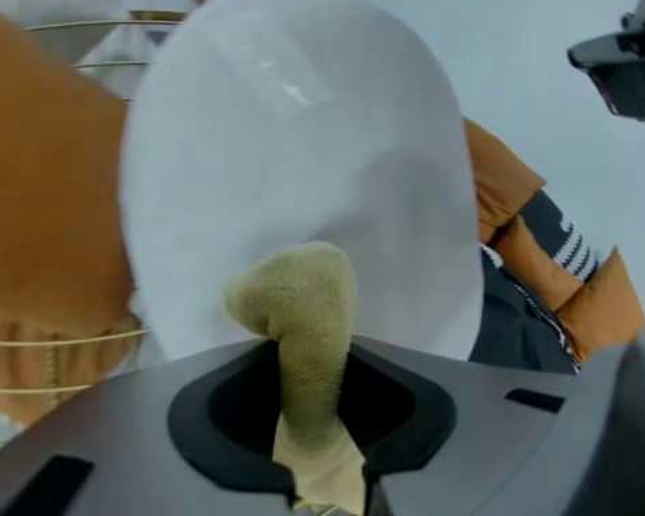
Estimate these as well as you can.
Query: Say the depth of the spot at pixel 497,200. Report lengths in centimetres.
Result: The depth is 51.3 centimetres.
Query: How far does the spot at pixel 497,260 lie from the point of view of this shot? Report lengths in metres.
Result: Close to 0.542 metres.
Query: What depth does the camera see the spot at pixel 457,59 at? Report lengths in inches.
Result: The spot at pixel 457,59 sits about 19.8 inches away.
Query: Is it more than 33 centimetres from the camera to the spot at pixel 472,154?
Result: yes
